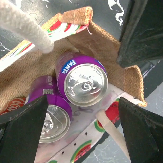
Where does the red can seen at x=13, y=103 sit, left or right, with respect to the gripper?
left
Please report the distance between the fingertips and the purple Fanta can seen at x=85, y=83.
0.019 metres
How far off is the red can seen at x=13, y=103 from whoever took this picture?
0.223 metres
